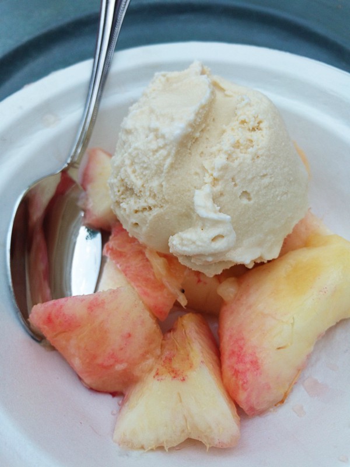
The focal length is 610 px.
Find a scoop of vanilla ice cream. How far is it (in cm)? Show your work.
Position in the image: (207, 172)
Edges: (144, 91), (273, 256)
Apparent span = sqrt((273 - 144)^2 + (256 - 91)^2) = 209 px
Actual span: about 6.5 cm
Distance from the camera = focal length * actual span / apparent span = 610 * 6.5 / 209 = 19.0 cm
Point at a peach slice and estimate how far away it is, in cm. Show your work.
Position in the image: (179, 394)
Edges: (154, 448), (209, 328)
Apparent span = sqrt((209 - 154)^2 + (448 - 328)^2) = 132 px
Actual span: about 4.0 cm
Distance from the camera = focal length * actual span / apparent span = 610 * 4.0 / 132 = 18.5 cm
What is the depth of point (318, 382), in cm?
19.8
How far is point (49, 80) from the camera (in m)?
0.23
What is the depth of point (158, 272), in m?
0.20
